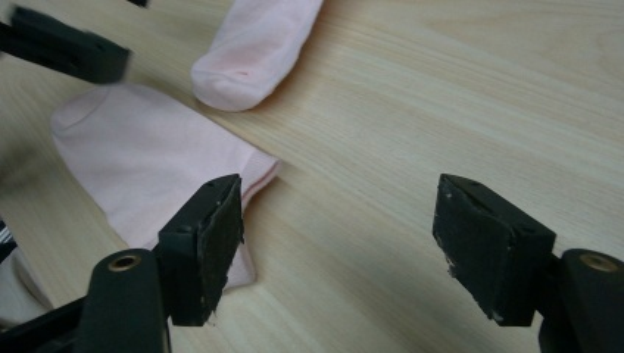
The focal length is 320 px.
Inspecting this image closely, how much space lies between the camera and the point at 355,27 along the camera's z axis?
0.628 ft

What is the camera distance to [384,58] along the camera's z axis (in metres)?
0.175

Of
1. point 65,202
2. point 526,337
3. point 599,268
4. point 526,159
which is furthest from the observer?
point 65,202

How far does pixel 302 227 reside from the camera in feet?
0.484

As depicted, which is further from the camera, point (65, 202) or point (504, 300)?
point (65, 202)

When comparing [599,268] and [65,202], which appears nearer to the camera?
[599,268]

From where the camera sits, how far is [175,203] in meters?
0.173

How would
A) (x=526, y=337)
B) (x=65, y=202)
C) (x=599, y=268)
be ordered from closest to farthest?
1. (x=599, y=268)
2. (x=526, y=337)
3. (x=65, y=202)

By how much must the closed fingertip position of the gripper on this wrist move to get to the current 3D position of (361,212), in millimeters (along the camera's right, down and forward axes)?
(13, 10, 30)

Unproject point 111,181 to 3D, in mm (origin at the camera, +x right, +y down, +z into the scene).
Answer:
(-123, 3, 196)

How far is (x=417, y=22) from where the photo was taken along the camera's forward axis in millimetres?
179

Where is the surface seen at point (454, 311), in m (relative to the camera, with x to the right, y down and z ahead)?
(0.052, 0.050, 0.117)

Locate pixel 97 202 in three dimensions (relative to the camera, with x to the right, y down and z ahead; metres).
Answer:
(-0.129, 0.016, 0.192)

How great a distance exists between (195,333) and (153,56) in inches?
7.83

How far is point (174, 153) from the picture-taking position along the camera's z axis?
190 mm

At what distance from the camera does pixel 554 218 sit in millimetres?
120

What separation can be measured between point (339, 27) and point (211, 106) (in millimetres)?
92

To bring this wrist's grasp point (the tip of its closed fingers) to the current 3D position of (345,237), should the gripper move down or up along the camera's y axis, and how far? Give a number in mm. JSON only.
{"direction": "down", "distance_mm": 20}

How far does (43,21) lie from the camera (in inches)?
5.18

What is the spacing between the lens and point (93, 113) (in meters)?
0.229

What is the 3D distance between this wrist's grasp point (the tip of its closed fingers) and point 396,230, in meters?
0.039

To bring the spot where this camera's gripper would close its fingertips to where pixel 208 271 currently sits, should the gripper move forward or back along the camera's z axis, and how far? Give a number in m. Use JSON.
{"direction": "back", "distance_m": 0.042}

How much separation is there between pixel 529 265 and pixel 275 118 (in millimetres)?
140

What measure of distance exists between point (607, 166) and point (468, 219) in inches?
3.40

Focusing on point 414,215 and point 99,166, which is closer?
point 414,215

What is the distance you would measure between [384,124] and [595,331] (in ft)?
0.395

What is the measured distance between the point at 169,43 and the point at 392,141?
0.190m
